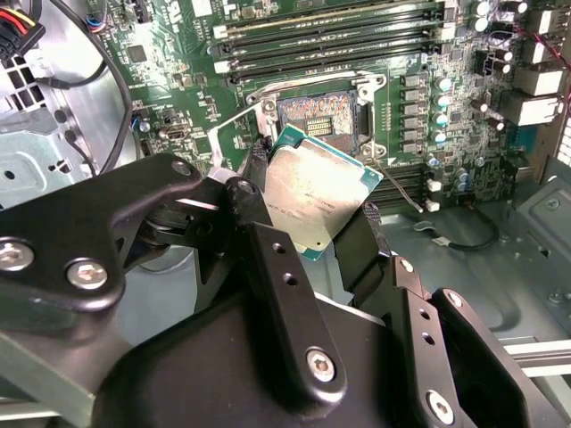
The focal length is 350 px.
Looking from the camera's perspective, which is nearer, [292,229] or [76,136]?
[292,229]

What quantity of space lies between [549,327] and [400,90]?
0.595 feet

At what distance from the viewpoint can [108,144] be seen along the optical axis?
0.296m

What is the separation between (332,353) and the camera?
2.63 inches

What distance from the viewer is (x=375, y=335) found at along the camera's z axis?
8.6cm

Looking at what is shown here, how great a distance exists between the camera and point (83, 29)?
0.228m

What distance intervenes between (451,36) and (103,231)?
24.1 centimetres

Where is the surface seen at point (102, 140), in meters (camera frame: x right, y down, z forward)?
(-0.153, -0.060, 0.294)

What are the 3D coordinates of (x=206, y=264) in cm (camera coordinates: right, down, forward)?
(-2.5, 1.7, 11.5)

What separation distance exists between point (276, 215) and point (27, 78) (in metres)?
0.233

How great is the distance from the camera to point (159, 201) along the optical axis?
0.310ft

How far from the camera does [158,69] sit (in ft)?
0.830

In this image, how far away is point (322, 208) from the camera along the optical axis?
147mm

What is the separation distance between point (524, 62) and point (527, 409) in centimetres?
25.0

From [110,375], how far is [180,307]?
211 millimetres

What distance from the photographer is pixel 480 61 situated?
9.73 inches

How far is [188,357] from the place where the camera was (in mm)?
61

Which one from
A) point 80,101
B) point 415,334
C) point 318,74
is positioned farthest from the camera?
point 80,101

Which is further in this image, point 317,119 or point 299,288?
point 317,119

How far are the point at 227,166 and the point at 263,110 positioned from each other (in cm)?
6.0

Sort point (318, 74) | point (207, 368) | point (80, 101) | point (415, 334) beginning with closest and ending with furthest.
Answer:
point (207, 368), point (415, 334), point (318, 74), point (80, 101)

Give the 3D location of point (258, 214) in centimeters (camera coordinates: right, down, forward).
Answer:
(-0.8, 0.1, 10.5)

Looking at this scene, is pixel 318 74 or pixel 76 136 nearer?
pixel 318 74
